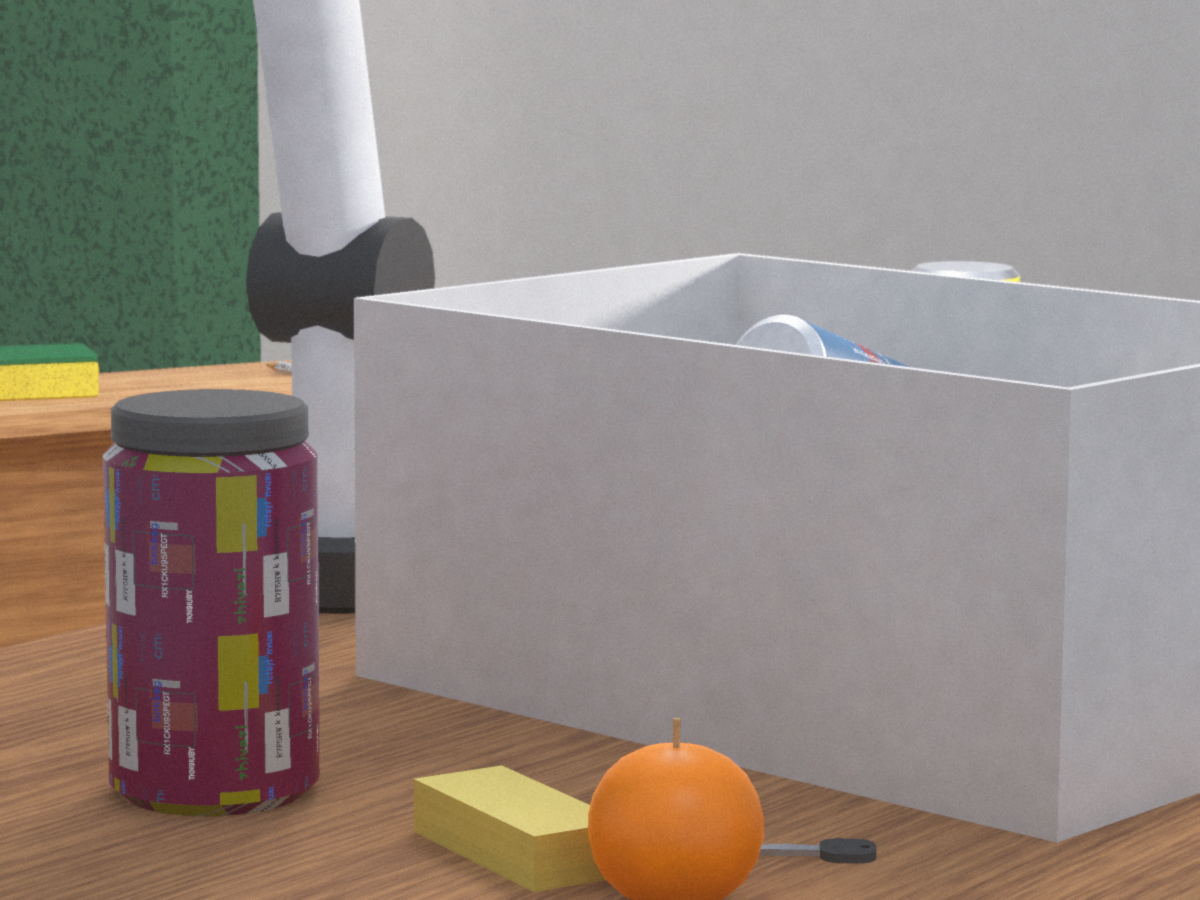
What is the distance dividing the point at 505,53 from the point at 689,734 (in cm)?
290.9

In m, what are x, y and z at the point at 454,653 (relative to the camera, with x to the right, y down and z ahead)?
(-0.063, 0.088, 1.455)

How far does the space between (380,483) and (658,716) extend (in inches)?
7.15

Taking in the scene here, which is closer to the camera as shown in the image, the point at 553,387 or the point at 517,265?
the point at 553,387

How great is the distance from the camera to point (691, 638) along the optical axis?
53.50 inches

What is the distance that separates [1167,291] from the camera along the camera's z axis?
4.79 metres

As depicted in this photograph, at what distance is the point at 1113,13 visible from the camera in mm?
4667

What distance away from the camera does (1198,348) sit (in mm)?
1480

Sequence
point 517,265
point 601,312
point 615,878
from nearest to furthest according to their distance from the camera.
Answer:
point 615,878, point 601,312, point 517,265

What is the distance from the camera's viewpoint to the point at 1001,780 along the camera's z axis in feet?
4.13

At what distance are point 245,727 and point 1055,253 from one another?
138.61 inches

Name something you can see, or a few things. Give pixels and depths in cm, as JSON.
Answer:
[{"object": "key", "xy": [827, 850], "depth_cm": 122.1}, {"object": "block", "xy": [508, 826], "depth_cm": 119.2}]

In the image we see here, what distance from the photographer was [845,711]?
130.8 centimetres

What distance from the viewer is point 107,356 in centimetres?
381.9

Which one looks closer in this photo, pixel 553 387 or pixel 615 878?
pixel 615 878

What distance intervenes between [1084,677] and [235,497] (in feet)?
1.06

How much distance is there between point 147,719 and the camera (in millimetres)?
1266

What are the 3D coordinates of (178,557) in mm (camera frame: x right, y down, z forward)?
(-157, 40, 1251)
